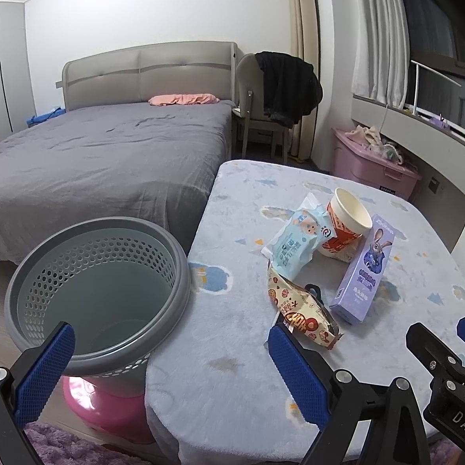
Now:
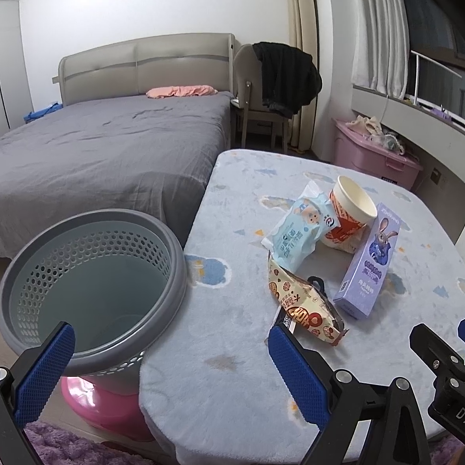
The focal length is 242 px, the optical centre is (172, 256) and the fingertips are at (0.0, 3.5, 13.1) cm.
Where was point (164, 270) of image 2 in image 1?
[168, 276]
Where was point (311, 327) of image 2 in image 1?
[308, 332]
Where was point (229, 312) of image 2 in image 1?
[230, 317]
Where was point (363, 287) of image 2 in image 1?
[358, 294]
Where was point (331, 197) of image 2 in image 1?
[328, 209]
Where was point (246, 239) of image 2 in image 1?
[247, 248]
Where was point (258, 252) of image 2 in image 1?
[258, 260]
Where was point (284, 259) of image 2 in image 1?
[283, 267]
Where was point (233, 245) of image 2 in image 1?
[234, 254]
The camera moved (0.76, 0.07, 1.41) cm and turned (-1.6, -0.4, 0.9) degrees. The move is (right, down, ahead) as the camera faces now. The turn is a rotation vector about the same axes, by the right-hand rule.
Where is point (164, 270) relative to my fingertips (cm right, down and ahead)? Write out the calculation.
In image 1: (168, 276)
Lens distortion: small
Without the rotation = (168, 276) rotated by (1.6, 0.4, -0.9) degrees = (170, 269)
Parallax in x = 170 - 164 = 6 px, too small to triangulate
Estimated depth ≈ 36.8 cm
Right of the camera = (x - centre x) × depth / focal length = (164 - 172) × 36.8 / 242 = -1.2 cm
Down from the camera = (y - centre y) × depth / focal length = (270 - 256) × 36.8 / 242 = 2.1 cm
From the fingertips = (right, down, depth) - fingertips = (-1.2, 2.1, 36.8) - (0.0, 3.5, 13.1) = (-1.2, -1.4, 23.7) cm
Would closing now pinch that exact spot? no
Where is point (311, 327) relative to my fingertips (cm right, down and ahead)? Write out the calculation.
In image 1: (308, 332)
Lens distortion: too large to triangulate
Estimated depth ≈ 20.5 cm
Right of the camera ≈ 13.9 cm
Down from the camera ≈ 7.0 cm
From the fingertips = (right, down, depth) - fingertips = (13.9, 7.0, 20.5) - (0.0, 3.5, 13.1) = (13.9, 3.5, 7.4) cm
Would closing now pinch that exact spot? no
